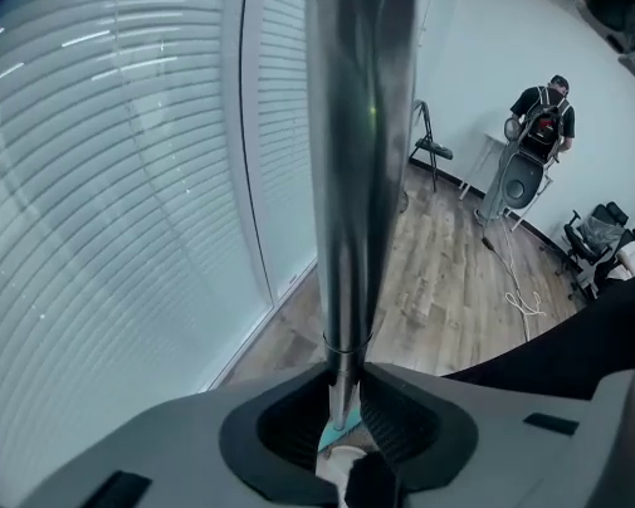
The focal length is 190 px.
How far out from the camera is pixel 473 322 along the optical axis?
684 millimetres

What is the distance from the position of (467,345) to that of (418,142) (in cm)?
169.6

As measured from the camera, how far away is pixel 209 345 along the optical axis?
17.78 inches

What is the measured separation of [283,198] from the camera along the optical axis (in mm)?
502

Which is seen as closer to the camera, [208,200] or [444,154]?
[208,200]

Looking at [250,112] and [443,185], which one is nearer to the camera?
[250,112]

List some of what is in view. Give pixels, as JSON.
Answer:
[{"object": "broom", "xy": [348, 193]}]

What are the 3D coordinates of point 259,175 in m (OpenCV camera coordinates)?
(-0.124, -0.167, 0.391)

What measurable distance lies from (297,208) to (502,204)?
183.9 cm

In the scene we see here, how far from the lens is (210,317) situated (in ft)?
1.418

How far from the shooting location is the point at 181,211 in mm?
282

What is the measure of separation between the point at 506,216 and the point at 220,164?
263.5cm

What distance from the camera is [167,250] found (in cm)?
28.5

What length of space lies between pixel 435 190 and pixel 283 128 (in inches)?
68.55

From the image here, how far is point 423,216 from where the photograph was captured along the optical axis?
122.4 cm

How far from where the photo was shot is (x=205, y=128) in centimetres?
24.7

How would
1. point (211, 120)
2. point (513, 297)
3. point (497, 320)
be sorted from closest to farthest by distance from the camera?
point (211, 120) < point (497, 320) < point (513, 297)

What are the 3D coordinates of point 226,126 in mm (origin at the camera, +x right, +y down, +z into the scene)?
(-152, -210, 275)
